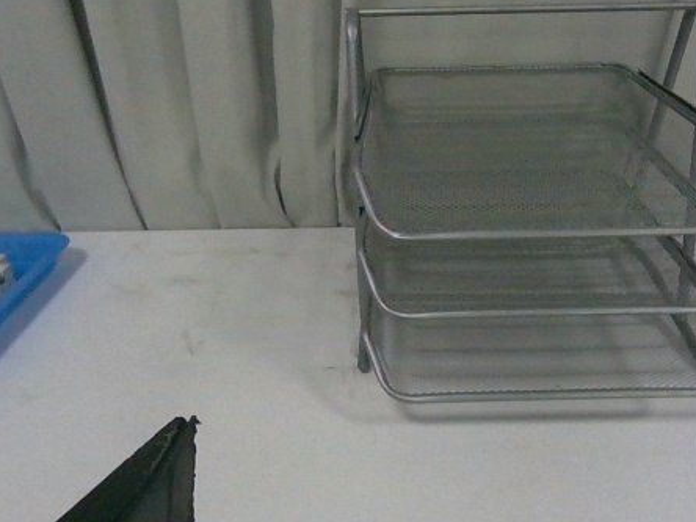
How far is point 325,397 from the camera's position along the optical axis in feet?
1.624

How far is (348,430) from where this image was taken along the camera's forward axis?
46.3 cm

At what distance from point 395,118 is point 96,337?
367mm

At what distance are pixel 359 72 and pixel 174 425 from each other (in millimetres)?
480

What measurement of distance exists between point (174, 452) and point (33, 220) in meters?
0.737

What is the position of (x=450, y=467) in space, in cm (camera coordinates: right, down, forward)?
(7.1, 14.4, 42.7)

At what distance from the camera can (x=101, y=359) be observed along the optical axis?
0.551m

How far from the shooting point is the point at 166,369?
536mm

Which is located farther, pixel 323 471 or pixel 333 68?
pixel 333 68

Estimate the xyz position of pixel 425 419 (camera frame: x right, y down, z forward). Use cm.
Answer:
(5.9, 12.0, 46.9)

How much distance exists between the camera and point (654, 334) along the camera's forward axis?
0.542 m

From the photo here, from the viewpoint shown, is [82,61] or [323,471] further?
[82,61]

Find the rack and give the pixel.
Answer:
(547, 212)

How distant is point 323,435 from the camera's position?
459mm

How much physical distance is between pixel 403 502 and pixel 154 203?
469 mm

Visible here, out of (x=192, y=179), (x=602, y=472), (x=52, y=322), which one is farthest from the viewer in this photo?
(x=192, y=179)

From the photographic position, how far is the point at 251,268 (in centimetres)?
67.2

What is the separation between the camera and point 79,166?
2.312ft
